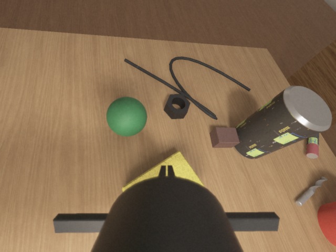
Input: Tell me the distance from the viewpoint to the ball at 126,116. Use a full sentence.
Output: The ball at 126,116 is at a depth of 21.5 centimeters.
Input: Distance of the nut at 178,102 from the lens? Use a full sentence.
Output: Seen from the camera, the nut at 178,102 lies at a depth of 30.2 centimeters.
Input: The can at 282,122 or the battery at 313,146, farther from camera? Use a full sentence.
Output: Given the can at 282,122 and the battery at 313,146, the farther one from the lens is the battery.
Input: the block at 224,137 further than 40 centimeters from cam
Output: no
Input: Estimate depth: the surface at 105,207. Use a full sentence.
Output: The surface at 105,207 is at a depth of 21.0 centimeters.
Input: Which one is more in the foreground, the surface at 334,89 or the surface at 166,151? Use a full sentence.
Output: Comparing the surface at 334,89 and the surface at 166,151, the smaller distance from the camera belongs to the surface at 166,151.
